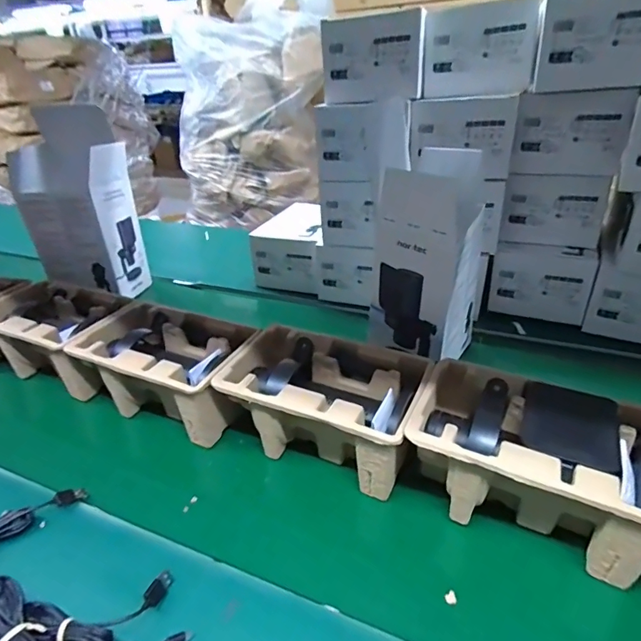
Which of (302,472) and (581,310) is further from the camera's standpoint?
(581,310)

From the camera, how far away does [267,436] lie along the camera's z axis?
514 mm

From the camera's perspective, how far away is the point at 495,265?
0.747m

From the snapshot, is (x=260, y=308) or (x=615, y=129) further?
(x=260, y=308)

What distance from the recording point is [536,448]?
394 mm

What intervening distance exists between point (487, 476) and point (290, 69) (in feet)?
4.805

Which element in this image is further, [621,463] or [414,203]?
[414,203]

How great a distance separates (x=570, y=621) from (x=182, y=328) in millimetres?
558

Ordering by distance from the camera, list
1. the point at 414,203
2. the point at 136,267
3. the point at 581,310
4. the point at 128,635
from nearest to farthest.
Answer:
1. the point at 128,635
2. the point at 414,203
3. the point at 581,310
4. the point at 136,267

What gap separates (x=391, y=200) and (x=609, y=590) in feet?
1.510

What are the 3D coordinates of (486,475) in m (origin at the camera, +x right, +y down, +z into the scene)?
(0.151, 0.141, 0.396)

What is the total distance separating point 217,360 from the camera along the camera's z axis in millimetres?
529

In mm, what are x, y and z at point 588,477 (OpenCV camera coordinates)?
(224, 132, 365)

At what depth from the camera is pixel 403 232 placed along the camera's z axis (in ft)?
1.759

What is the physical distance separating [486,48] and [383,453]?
0.571 m

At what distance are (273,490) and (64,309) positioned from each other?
441mm

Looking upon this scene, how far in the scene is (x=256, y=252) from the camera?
872mm

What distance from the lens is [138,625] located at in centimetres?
37.0

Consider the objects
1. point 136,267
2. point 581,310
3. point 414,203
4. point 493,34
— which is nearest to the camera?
point 414,203

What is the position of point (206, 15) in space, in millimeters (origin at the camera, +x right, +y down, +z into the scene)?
(-383, -1025, 1465)

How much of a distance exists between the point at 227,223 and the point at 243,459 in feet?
4.145

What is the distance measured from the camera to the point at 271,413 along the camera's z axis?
18.72 inches

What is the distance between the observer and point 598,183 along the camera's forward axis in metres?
0.658
